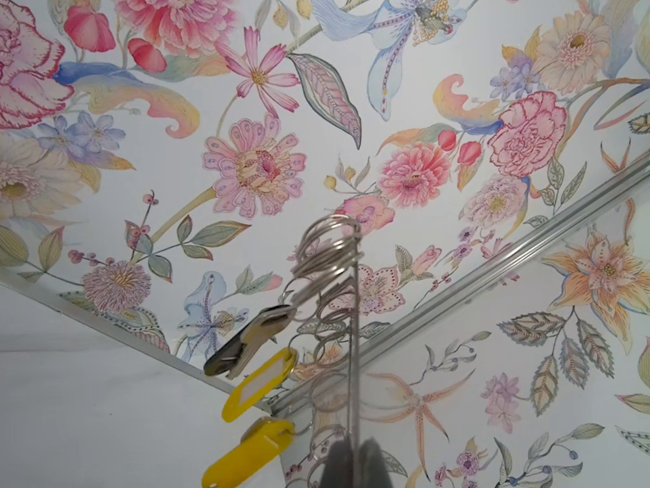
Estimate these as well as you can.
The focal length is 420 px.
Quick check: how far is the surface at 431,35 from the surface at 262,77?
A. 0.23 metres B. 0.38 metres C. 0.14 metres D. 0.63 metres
A. 0.23 metres
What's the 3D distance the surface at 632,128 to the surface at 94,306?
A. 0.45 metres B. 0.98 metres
B. 0.98 metres
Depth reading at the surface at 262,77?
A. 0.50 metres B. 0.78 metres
A. 0.50 metres
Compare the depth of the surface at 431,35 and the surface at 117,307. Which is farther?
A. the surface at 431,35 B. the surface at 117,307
B. the surface at 117,307
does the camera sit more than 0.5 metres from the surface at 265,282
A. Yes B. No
A. Yes
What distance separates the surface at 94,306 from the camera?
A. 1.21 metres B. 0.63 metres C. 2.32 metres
B. 0.63 metres
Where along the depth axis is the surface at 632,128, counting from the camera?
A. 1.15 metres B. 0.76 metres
B. 0.76 metres
